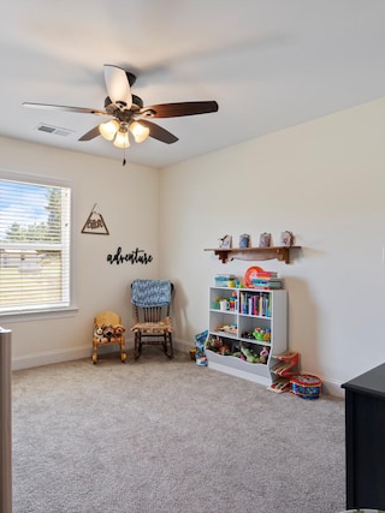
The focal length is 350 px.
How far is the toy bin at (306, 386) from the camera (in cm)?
281.8
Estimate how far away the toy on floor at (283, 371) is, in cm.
304.8
